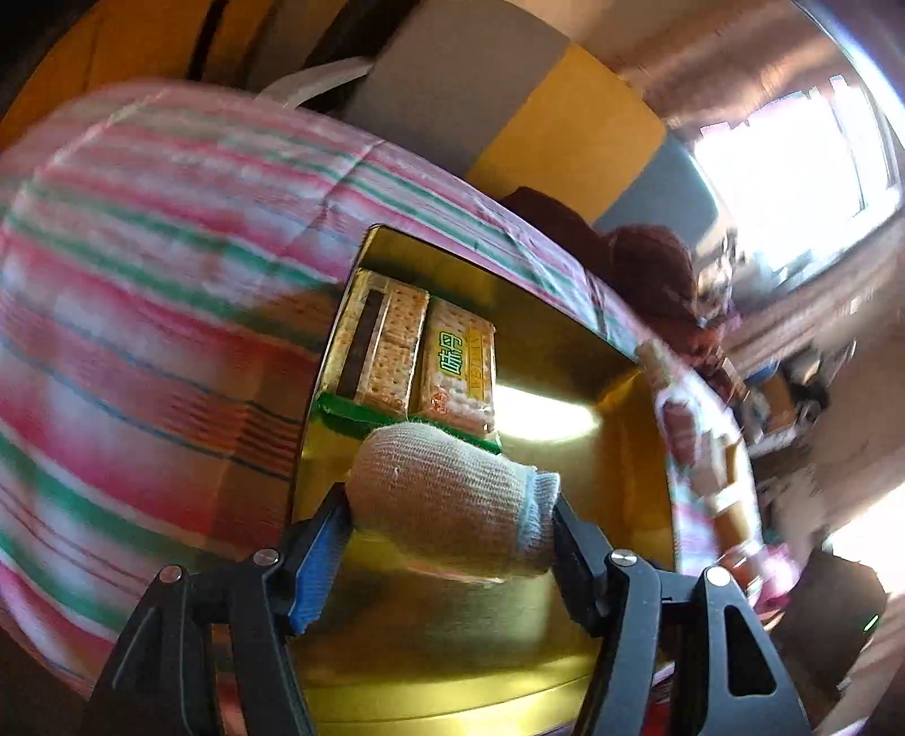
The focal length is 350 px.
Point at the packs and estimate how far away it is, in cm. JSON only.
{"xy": [456, 366], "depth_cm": 20.4}
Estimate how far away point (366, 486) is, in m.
0.098
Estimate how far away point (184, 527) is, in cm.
11.7
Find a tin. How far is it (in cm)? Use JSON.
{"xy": [623, 397], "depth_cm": 30.3}
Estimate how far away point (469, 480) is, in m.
0.099
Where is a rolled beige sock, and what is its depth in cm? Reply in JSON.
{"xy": [453, 499], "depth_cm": 9.5}
